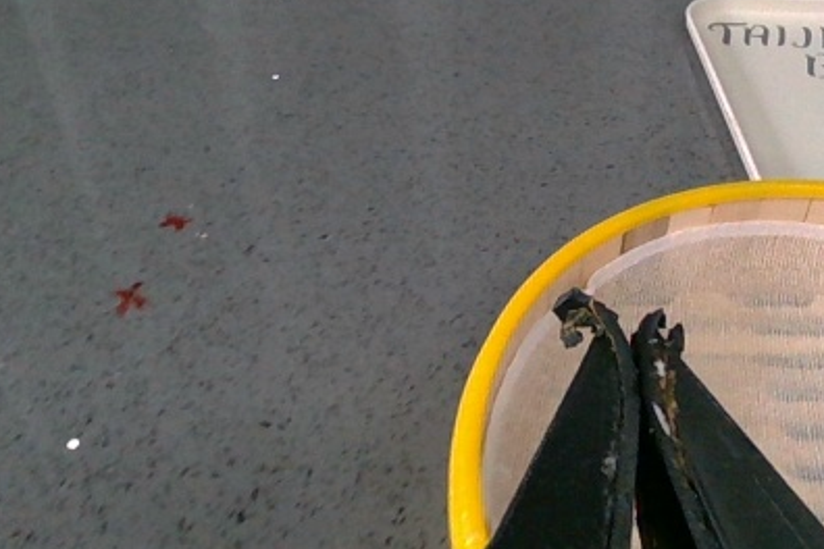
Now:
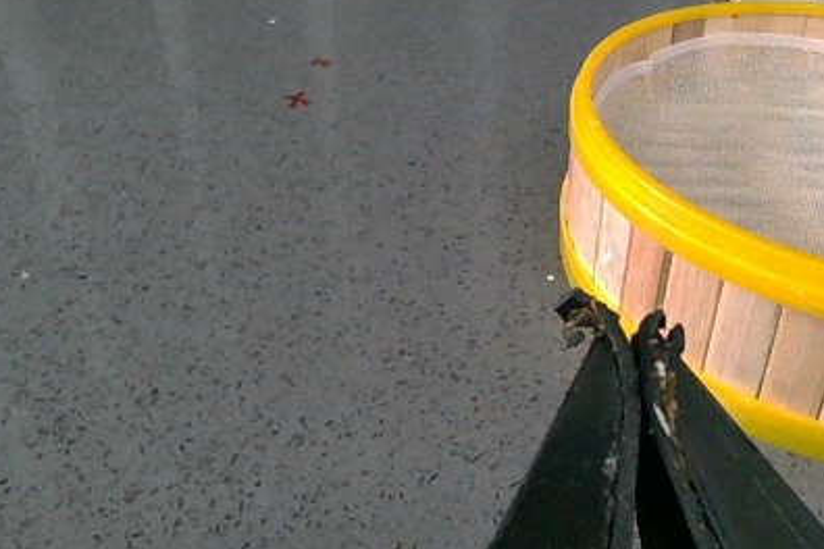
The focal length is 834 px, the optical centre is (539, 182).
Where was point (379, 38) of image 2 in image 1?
[261, 166]
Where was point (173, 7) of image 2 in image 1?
[7, 118]
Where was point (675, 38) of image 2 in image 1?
[624, 247]
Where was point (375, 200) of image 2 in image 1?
[198, 506]
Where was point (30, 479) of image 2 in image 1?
out of view
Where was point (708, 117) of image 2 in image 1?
hidden
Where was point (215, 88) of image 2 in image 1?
[24, 273]
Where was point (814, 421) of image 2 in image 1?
out of view
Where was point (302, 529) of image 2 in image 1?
out of view
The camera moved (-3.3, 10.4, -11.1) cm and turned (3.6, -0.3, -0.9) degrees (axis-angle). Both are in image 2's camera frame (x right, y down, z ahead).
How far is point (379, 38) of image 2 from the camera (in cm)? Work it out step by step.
In image 1: (261, 166)
Lens distortion: small
Corrected for the turn = (261, 166) rotated by (-3.6, 0.3, 0.9) degrees = (266, 214)
Disparity in y = 214 - 38 = 176 px
Pixels from centre = 214 - 182 = 32 px
Depth = (focal length · move down - pixels from centre · move ahead) / disparity = (834 · 10.4 - 32 · (-11.1)) / 176 = (8673.6 - (-355.2)) / 176 = 9028.8 / 176 = 51.3 cm
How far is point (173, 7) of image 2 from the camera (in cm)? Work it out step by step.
In image 1: (7, 118)
Lens distortion: small
Corrected for the turn = (7, 118) rotated by (-3.6, 0.3, 0.9) degrees = (15, 162)
Disparity in x = 15 - 173 = -158 px
Pixels from centre = 15 - 539 = -524 px
Depth = (focal length · move right - pixels from centre · move ahead) / disparity = (834 · (-3.3) - (-524) · (-11.1)) / (-158) = (-2752.2 - 5816.4) / (-158) = -8568.6 / (-158) = 54.2 cm
